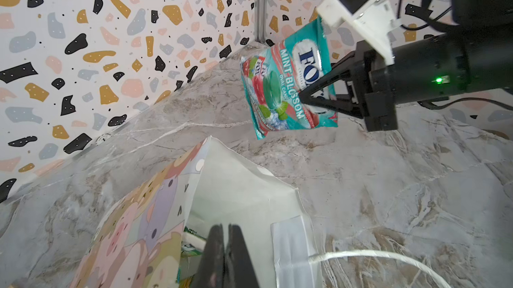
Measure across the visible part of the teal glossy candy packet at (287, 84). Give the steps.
Real span ≈ 11.6 cm
Opposite edges: (281, 42), (295, 129)
Span in the image = √((295 − 281)² + (129 − 42)²) = 88 px
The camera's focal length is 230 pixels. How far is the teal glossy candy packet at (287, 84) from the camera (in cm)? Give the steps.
Distance = focal length × real span / span in the image = 230 × 11.6 / 88 = 30.3 cm
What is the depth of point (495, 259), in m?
0.33
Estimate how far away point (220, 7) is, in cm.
68.3
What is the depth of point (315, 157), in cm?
47.1
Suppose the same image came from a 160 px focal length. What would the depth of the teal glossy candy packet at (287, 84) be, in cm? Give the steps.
Distance = focal length × real span / span in the image = 160 × 11.6 / 88 = 21.1 cm
